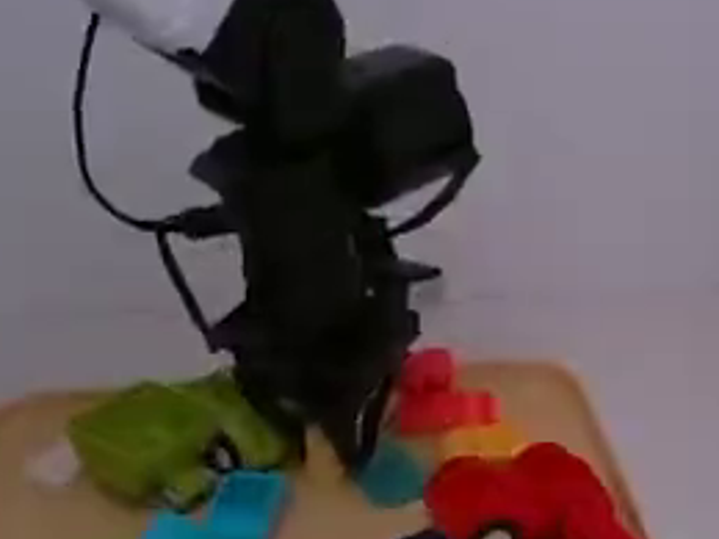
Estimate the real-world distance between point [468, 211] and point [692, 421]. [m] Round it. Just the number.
0.24
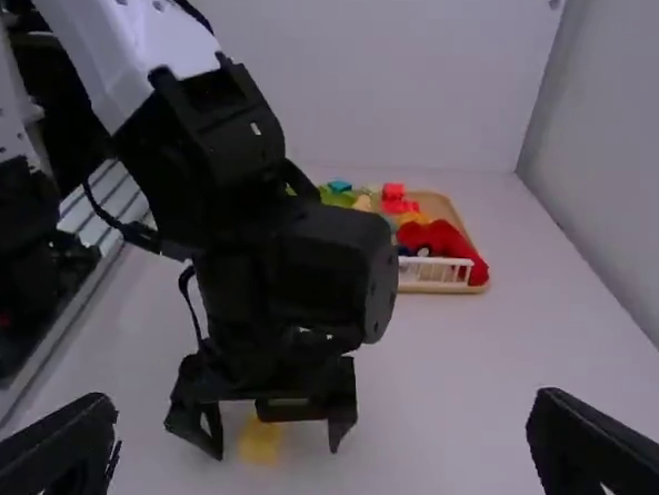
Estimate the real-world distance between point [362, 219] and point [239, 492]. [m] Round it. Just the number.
0.26
